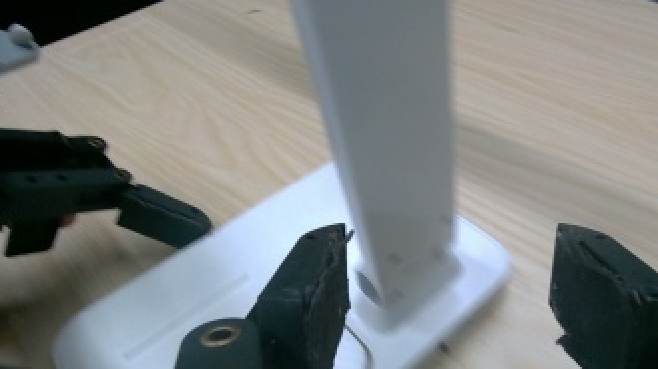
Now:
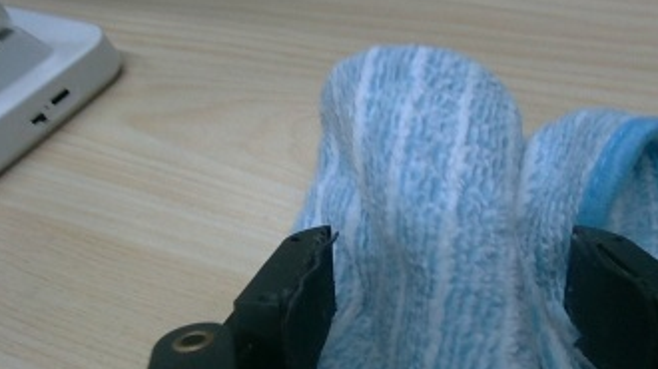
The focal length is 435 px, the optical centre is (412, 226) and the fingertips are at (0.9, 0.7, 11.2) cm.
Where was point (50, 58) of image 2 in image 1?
[463, 280]
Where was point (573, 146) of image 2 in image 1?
out of view
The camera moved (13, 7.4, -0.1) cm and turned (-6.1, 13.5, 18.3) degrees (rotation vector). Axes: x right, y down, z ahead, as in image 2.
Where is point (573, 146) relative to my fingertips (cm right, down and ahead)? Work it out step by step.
In image 1: out of view, so can't triangulate
Depth by eye ≈ 11.9 cm
Right of the camera = (x − centre x) × depth ÷ focal length = (573 − 412) × 11.9 ÷ 435 = 4.4 cm
Down from the camera = (y − centre y) × depth ÷ focal length = (146 − 226) × 11.9 ÷ 435 = -2.2 cm
Offset = (right, down, depth) − fingertips = (4.4, -2.2, 11.9) − (0.9, 0.7, 11.2) = (3.5, -2.9, 0.7) cm
If I closed now, would that point be between the fingertips? no
